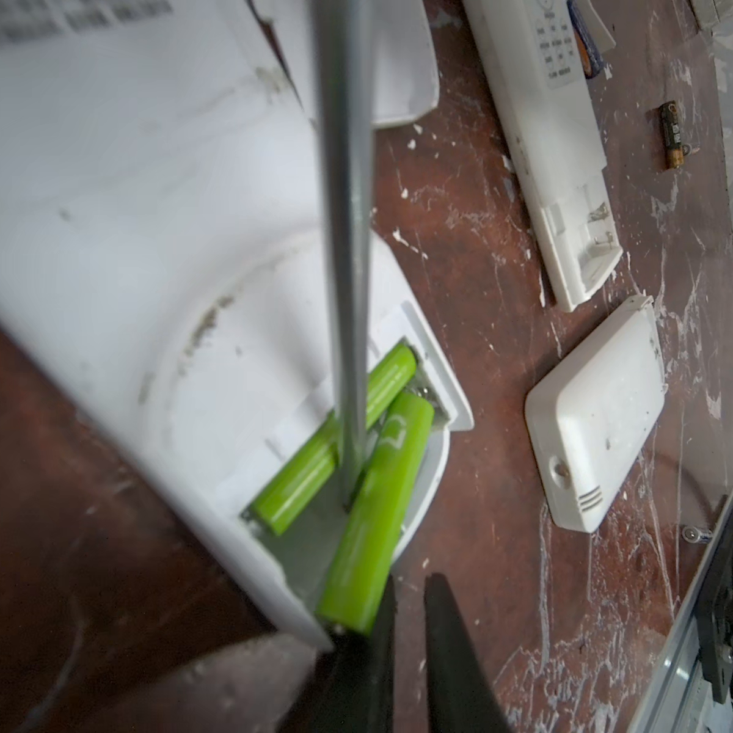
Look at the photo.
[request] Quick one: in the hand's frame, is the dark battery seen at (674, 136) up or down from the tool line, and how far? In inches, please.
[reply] up 3.7 in
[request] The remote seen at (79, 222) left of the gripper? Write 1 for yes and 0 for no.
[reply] 1
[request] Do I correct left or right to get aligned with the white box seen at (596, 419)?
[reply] right
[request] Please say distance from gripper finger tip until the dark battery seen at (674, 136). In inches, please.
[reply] around 14.0 in
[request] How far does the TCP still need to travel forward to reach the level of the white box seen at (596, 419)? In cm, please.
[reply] around 6.3 cm
